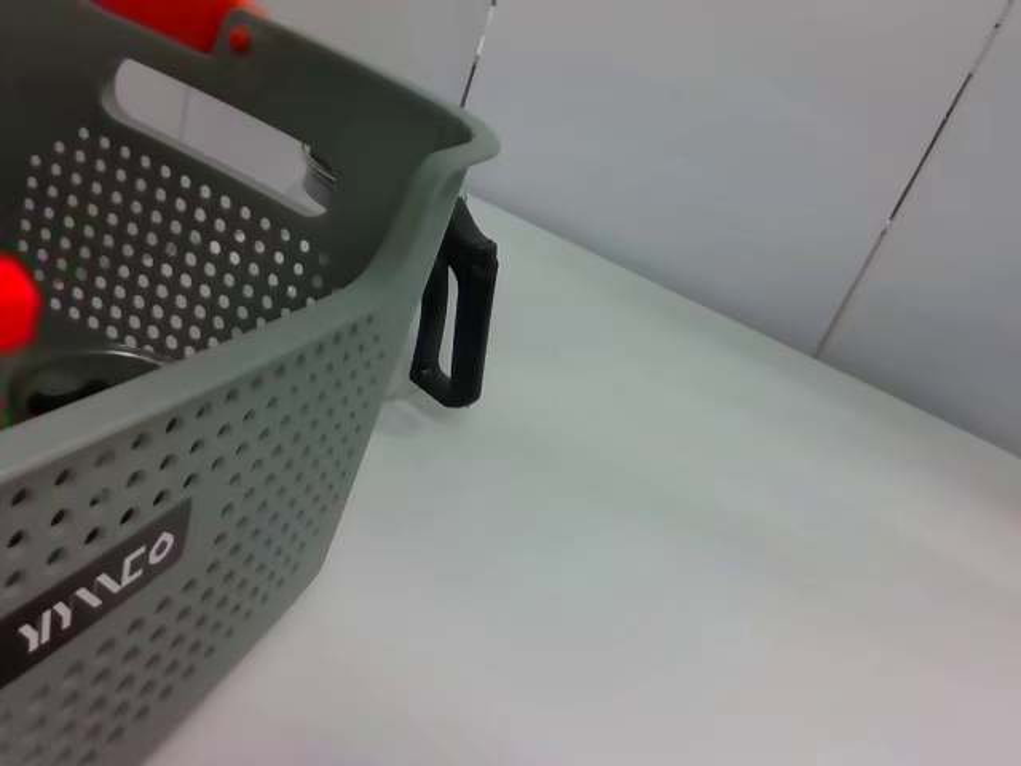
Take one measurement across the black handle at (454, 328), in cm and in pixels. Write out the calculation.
Real size ≈ 10.1 cm
Edges: (442, 405), (473, 219)
Apparent size = sqrt((473 - 442)^2 + (405 - 219)^2) = 189 px
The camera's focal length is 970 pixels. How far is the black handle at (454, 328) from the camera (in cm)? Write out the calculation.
Distance from the camera = focal length * real size / apparent size = 970 * 10.1 / 189 = 51.8 cm
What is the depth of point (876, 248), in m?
0.848
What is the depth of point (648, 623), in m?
0.450
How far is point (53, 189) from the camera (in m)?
0.423
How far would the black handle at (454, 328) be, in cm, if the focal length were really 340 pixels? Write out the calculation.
Distance from the camera = focal length * real size / apparent size = 340 * 10.1 / 189 = 18.2 cm
